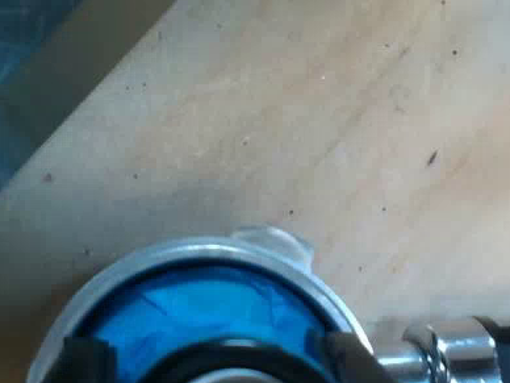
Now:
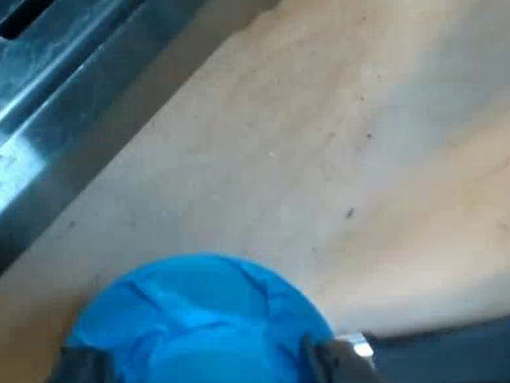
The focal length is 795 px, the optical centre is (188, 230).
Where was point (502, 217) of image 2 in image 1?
out of view
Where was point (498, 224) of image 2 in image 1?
out of view
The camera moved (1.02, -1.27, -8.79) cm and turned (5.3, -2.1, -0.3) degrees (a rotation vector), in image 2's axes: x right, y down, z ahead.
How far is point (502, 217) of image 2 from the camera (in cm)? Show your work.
Match in image 1: out of view, so can't triangulate
Depth by eye ≈ 26.3 cm
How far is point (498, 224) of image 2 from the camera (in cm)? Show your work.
Match in image 1: out of view, so can't triangulate
Depth by eye ≈ 26.3 cm
